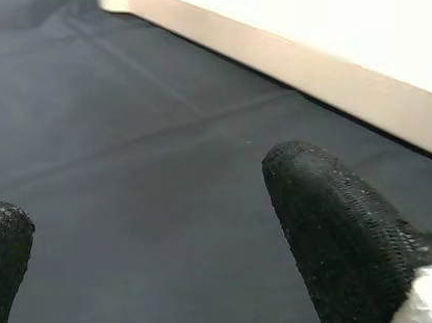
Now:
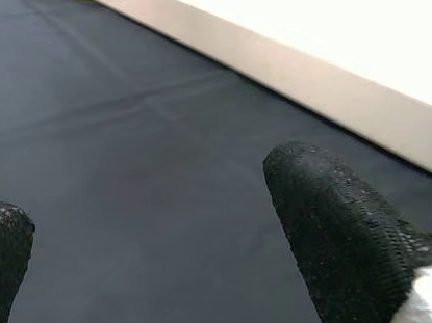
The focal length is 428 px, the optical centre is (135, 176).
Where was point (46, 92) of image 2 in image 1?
[107, 113]
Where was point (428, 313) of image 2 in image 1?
on the gripper
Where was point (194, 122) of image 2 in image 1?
[260, 137]
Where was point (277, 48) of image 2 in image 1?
[339, 60]
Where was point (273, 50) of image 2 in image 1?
[334, 62]
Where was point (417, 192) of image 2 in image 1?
out of view
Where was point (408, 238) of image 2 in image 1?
on the gripper
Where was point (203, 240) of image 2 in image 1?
hidden
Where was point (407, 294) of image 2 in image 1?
on the gripper
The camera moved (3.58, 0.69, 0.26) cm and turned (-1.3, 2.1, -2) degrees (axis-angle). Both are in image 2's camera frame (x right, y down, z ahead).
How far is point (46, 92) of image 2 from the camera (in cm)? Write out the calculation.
Same point in image 1: (107, 113)
Lens distortion: small
Without the rotation = (107, 113) rotated by (1.3, -2.1, 2) degrees = (93, 102)
Shift in x = 93 - 46 = 47 px
Pixels from centre = 93 - 135 = -42 px
Depth = (focal length * move right - pixels from centre * move ahead) / shift = (428 * 3.58 - (-42) * 0.26) / 47 = (1532.24 - (-10.92)) / 47 = 1543.16 / 47 = 32.8 cm
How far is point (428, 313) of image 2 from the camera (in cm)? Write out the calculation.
Same point in image 1: it moves with the camera, so can't triangulate
Depth by eye ~ 6.0 cm
